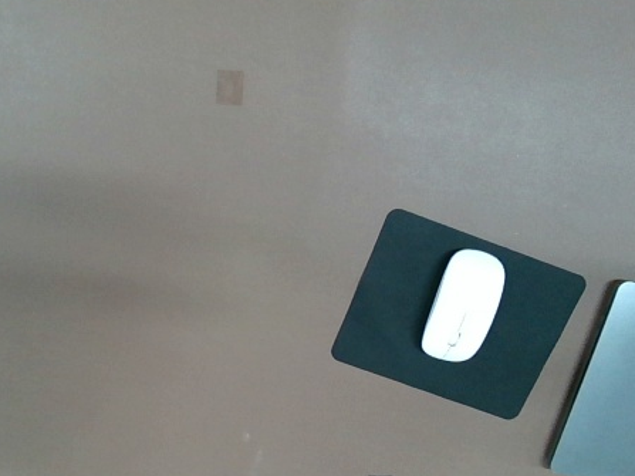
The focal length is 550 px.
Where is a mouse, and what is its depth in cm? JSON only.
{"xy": [465, 306], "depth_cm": 52.0}
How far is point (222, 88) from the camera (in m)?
0.499
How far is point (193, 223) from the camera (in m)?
0.530
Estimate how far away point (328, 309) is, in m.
0.545
